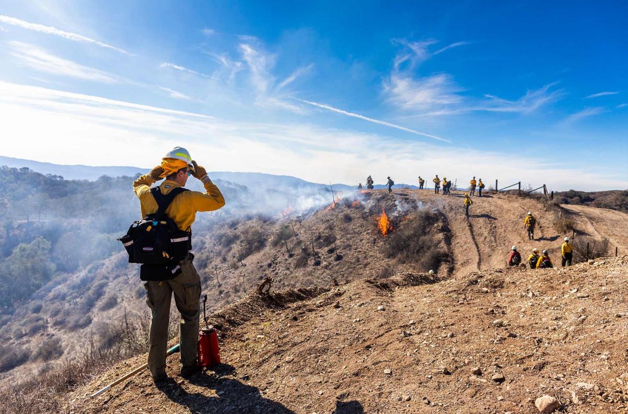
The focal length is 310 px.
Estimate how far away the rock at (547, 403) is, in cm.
217.4
